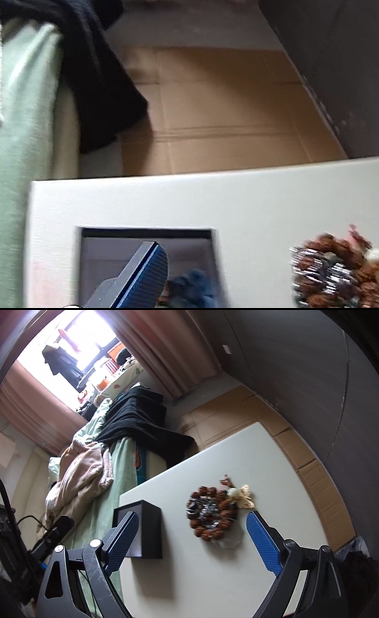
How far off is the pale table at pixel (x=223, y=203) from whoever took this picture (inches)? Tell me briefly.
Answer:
It's 12.7 in away.
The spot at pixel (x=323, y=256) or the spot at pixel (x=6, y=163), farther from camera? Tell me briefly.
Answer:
My answer is the spot at pixel (x=6, y=163).
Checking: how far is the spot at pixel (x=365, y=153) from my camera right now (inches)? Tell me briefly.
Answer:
It's roughly 35.2 in from the lens.
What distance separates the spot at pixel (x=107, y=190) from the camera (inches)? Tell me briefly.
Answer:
It's roughly 12.6 in from the lens.
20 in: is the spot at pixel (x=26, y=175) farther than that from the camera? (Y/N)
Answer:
N
